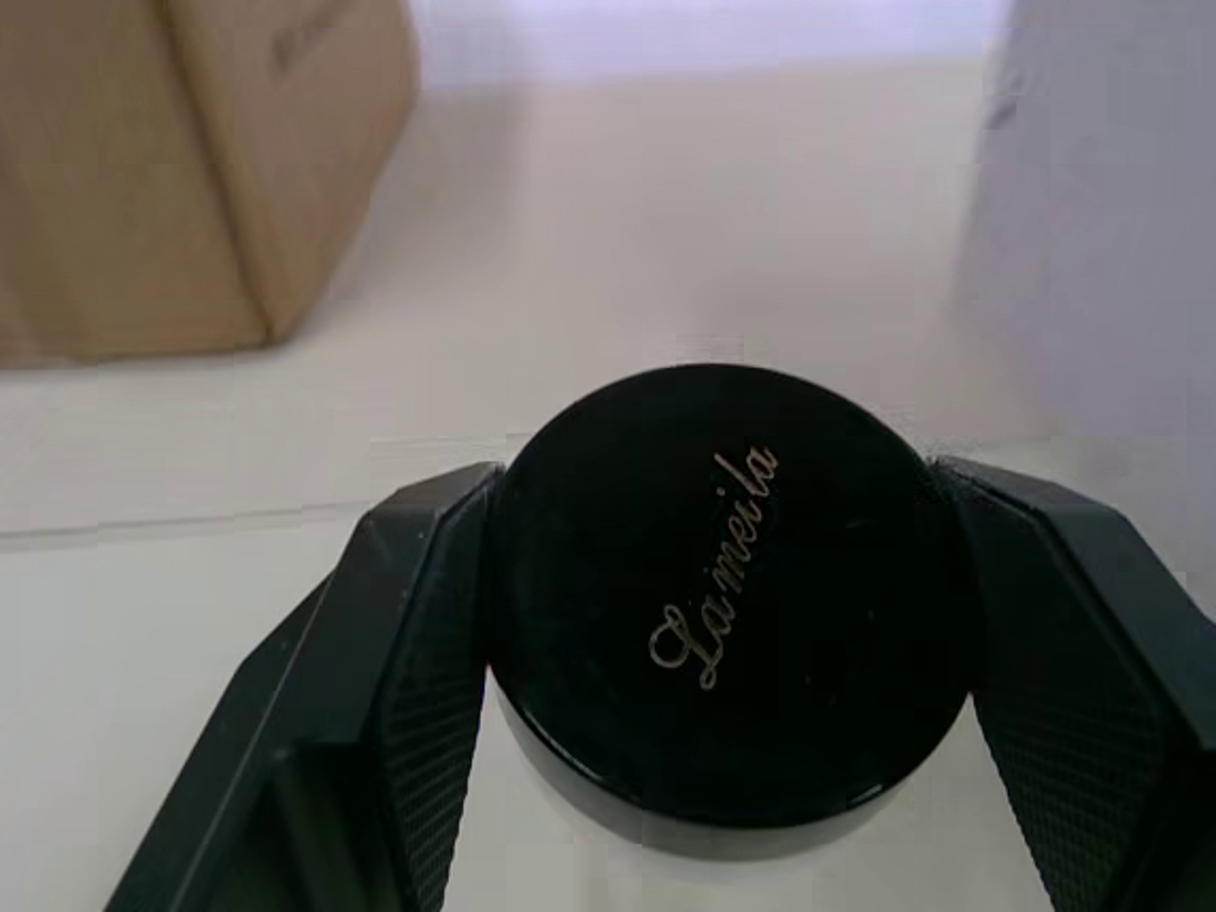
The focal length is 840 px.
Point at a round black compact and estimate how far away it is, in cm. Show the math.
Pixel: (730, 594)
Edge pixels: (487, 597), (972, 597)
Apparent span = 972 − 487 = 485 px
True span ≈ 4.6 cm
Distance = focal length × true span / apparent span = 840 × 4.6 / 485 = 8.0 cm
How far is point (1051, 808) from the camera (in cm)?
6.7
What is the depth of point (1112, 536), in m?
0.069
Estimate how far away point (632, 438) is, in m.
0.087
